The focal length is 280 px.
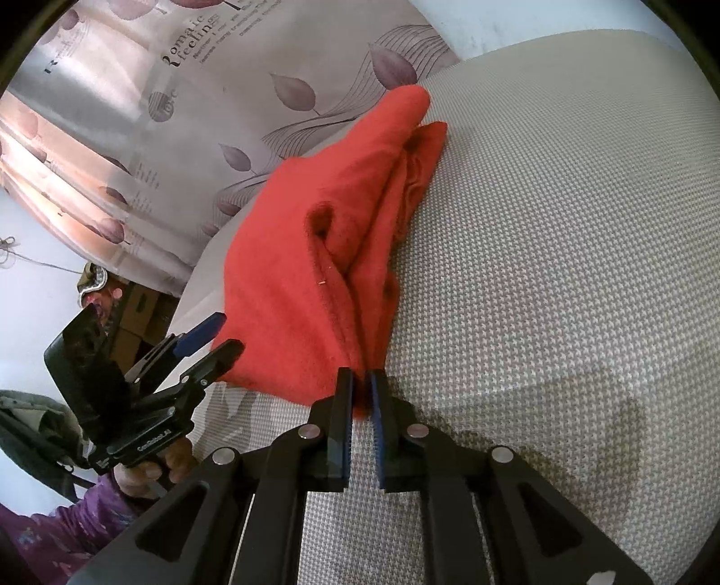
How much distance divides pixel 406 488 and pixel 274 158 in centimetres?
57.9

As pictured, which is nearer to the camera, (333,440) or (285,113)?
(333,440)

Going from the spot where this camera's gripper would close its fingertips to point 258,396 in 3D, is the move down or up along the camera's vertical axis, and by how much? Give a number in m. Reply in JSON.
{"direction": "down", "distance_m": 0.035}

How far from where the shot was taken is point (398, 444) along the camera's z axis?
0.076 meters

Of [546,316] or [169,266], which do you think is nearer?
[546,316]

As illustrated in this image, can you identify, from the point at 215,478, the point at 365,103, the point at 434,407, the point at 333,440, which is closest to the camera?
the point at 215,478

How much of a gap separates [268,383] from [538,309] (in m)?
0.155

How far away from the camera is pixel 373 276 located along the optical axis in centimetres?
14.4

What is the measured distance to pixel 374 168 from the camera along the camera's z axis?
0.492 ft

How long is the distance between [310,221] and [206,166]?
0.560 meters

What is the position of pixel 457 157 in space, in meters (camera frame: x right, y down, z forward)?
(0.072, -0.106, 0.170)

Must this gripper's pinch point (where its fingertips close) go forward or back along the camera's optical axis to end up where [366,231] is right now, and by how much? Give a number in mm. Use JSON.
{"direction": "forward", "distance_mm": 22}

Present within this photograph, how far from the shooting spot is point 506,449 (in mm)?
65

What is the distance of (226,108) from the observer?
1.244 ft

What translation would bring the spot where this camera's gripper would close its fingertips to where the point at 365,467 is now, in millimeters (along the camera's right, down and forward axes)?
(2, 40, -15)

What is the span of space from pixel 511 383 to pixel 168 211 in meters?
0.872

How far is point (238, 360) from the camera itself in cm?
19.5

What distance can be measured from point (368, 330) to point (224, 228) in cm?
67.7

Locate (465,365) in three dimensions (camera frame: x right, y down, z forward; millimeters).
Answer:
(45, 25, 108)

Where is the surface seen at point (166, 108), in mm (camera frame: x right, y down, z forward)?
(-393, -404, 353)

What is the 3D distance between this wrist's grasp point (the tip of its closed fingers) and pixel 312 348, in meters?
0.030

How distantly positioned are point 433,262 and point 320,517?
15.0 centimetres

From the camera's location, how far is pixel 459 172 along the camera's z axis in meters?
0.162

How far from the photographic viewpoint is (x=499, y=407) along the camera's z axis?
9.0 cm

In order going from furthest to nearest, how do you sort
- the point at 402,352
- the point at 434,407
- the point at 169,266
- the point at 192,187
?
the point at 169,266 > the point at 192,187 > the point at 402,352 > the point at 434,407

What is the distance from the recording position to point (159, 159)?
45.8 cm
